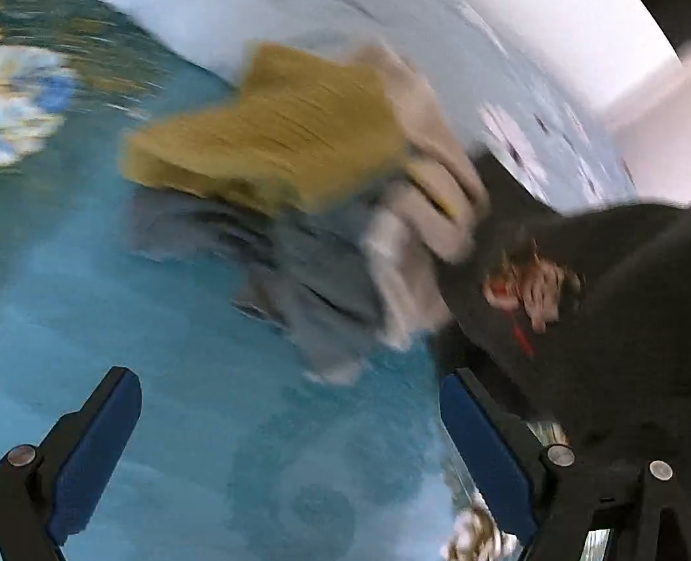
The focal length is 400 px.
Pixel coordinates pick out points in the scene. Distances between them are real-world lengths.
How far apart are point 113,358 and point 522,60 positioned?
1.293 metres

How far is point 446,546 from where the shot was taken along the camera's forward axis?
1.393 ft

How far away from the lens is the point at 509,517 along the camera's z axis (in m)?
0.076

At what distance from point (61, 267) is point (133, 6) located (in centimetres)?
36.9

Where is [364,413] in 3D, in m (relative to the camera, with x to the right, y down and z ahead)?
(0.024, 0.144, 0.420)

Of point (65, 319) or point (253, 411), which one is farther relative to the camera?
point (253, 411)

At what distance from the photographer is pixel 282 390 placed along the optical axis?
38.2cm

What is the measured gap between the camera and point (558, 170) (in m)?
0.835

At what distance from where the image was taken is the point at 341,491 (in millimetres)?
381

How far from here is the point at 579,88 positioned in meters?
1.314

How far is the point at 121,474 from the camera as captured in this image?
0.279 metres

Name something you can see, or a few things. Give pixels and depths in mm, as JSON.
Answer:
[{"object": "mustard knit", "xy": [277, 133], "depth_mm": 305}]

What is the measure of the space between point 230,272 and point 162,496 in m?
0.228

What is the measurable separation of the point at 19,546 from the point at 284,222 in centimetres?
30.9

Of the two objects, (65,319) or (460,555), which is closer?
(65,319)

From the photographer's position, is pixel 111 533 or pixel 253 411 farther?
pixel 253 411

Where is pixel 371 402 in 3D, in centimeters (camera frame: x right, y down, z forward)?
(3.1, 13.3, 42.9)

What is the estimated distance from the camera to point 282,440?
0.365 meters
